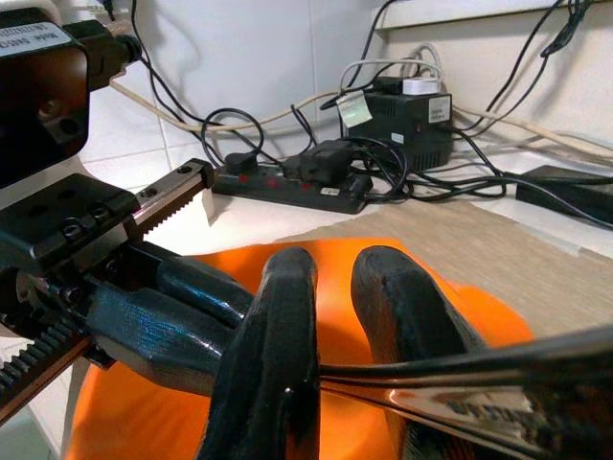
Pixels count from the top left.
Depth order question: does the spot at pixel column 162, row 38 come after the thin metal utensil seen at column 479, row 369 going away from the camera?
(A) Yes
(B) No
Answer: (A)
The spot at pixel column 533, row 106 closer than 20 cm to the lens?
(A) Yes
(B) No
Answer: (B)
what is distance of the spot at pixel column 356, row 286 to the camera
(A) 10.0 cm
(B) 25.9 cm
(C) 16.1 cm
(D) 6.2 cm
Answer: (A)
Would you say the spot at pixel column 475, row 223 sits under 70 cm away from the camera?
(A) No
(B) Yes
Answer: (B)
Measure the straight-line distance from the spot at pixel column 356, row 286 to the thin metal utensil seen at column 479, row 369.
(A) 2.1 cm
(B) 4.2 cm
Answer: (B)
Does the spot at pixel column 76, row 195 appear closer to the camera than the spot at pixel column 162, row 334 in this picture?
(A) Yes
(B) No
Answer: (B)
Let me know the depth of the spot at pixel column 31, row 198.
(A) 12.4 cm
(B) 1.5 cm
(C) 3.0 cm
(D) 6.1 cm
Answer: (A)
